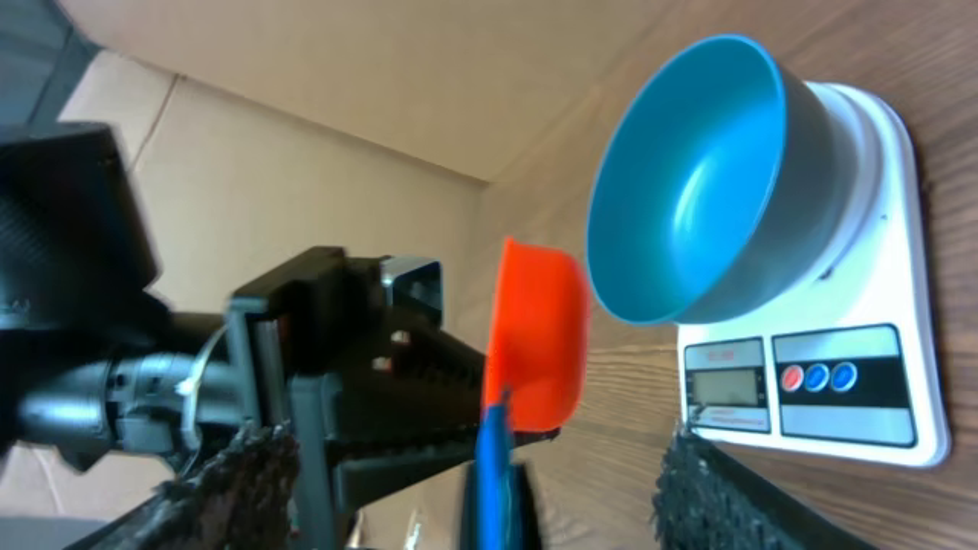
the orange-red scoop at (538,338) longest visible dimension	5.4 cm
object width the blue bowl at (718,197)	15.5 cm
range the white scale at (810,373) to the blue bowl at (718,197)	12.7 cm
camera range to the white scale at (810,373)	26.2 cm
